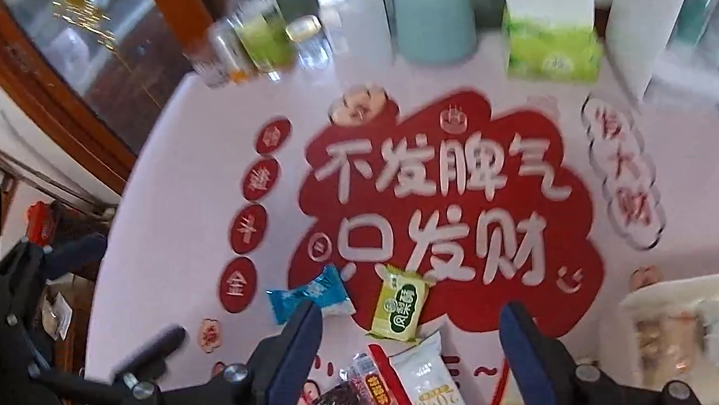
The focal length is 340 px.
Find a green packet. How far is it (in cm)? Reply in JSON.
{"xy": [401, 304], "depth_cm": 28.9}
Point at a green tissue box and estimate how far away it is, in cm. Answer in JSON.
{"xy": [549, 37], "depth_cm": 35.8}
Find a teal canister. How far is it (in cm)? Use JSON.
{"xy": [435, 13], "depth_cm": 36.0}
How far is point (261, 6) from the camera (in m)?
0.38
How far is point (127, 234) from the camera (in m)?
0.39
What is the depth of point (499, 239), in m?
0.32
